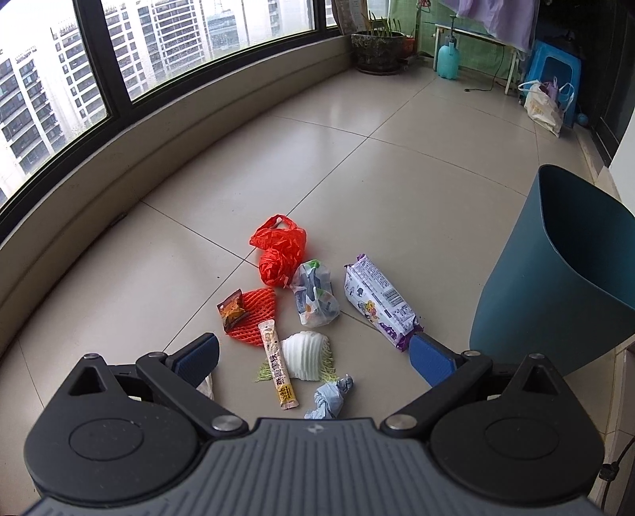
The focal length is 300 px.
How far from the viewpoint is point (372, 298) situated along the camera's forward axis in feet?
1.618

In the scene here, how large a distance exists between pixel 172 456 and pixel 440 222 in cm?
69.6

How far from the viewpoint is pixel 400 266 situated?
58.0cm

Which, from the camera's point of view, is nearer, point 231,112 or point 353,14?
point 231,112

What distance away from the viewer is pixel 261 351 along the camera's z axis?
0.490 m

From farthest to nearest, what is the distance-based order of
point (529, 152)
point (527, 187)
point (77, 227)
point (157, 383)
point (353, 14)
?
point (353, 14) > point (529, 152) > point (527, 187) > point (77, 227) > point (157, 383)

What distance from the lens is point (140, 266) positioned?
631 millimetres

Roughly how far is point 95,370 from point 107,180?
84.4 cm

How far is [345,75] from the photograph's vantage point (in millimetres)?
1336

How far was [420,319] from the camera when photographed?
1.662 ft

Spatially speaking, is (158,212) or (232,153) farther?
(232,153)

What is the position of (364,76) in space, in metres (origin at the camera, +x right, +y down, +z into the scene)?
(0.263, -0.971, 1.317)

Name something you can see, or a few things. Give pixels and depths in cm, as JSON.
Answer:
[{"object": "small brown wrapper", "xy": [233, 310], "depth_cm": 50.0}, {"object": "teal spray bottle", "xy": [447, 58], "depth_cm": 123.2}, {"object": "purple-and-white wipes pack", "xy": [379, 302], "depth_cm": 48.5}, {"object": "plant pot", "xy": [377, 48], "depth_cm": 121.2}, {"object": "dark teal bin", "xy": [556, 270], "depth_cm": 22.6}, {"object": "crumpled printed packet", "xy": [316, 296], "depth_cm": 49.1}]

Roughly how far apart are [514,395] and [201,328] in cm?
54.4

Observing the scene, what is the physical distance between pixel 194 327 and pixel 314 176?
49.3cm

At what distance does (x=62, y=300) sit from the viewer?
1.912ft

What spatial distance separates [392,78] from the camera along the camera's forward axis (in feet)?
4.261

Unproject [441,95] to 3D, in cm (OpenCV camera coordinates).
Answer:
(59.8, -78.8, 114.9)
